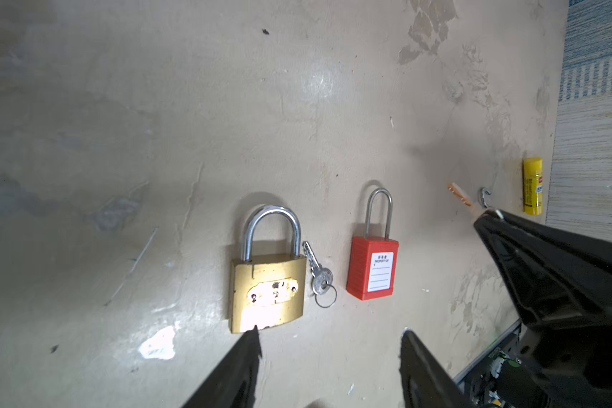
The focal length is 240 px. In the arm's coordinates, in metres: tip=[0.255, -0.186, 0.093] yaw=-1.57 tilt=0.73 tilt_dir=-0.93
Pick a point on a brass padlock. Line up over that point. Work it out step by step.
Brass padlock: pixel (268, 290)
Where the gripper would land: (265, 293)
Error right in the image ≈ 0.002 m
Error up in the image ≈ 0.001 m
Image right, in the arm's axes = (cos(yaw), sin(yaw)) = (cos(-1.57), sin(-1.57)) = (0.001, -1.000)
Image up, in the arm's axes = (-sin(yaw), cos(yaw)) = (1.000, 0.001)
Move = error right × image right + error up × image up = 0.002 × (0.001, -1.000) + 0.001 × (1.000, 0.001) = (0.001, -0.002) m
Target = tip + move = (0.255, -0.186) + (0.001, -0.002) = (0.256, -0.188) m
Distance to move = √(0.001² + (-0.002)²) = 0.002 m
Lined up before moving (within 0.02 m)? 0.002 < 0.02, so yes
